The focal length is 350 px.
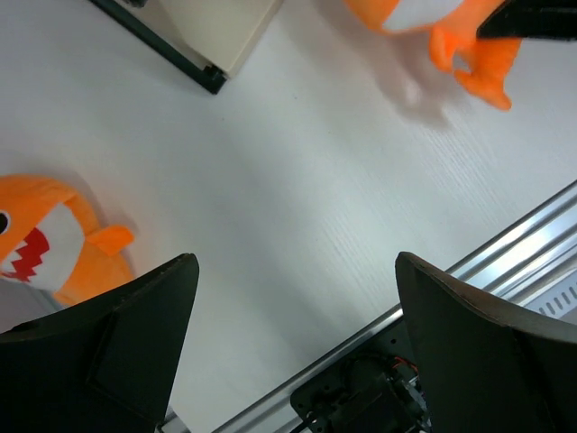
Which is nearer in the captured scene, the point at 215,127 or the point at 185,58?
the point at 185,58

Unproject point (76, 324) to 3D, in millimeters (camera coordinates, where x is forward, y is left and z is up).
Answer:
(75, 47, -23)

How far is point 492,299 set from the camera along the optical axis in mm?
92

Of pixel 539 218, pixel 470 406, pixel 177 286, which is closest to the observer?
pixel 470 406

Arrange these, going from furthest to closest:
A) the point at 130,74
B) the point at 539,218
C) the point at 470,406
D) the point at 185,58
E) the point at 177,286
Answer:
1. the point at 539,218
2. the point at 130,74
3. the point at 185,58
4. the point at 177,286
5. the point at 470,406

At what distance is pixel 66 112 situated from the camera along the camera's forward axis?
1.310 feet

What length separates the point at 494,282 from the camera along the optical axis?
43.1 cm

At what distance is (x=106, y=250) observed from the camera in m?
0.366

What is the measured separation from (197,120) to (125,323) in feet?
1.151

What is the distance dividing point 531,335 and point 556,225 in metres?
0.457

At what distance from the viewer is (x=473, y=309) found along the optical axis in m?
0.084

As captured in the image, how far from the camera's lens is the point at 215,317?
42.9 centimetres

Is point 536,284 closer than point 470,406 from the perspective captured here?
No

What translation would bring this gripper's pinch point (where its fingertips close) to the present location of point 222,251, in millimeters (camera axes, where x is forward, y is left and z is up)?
(271, 86, -22)

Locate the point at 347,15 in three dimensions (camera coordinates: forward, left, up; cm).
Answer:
(39.4, -6.1, 22.7)

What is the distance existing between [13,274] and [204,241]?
0.183 metres

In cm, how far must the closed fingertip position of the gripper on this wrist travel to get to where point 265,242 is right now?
27.3

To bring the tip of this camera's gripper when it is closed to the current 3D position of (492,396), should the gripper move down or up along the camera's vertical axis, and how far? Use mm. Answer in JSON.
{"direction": "down", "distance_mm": 19}

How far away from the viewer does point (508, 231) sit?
425mm

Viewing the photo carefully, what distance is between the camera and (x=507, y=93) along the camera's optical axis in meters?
0.407

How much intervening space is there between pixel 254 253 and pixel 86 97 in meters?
0.263

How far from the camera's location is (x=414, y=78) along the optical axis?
40.3 centimetres

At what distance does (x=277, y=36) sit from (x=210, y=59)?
8.3 centimetres

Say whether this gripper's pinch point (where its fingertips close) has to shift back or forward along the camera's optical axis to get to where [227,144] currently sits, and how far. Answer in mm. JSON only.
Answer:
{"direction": "forward", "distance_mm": 258}

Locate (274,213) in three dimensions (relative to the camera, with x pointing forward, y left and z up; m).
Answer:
(0.417, 0.022, 0.004)

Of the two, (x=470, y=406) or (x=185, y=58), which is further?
(x=185, y=58)

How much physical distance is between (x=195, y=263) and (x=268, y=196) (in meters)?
0.269
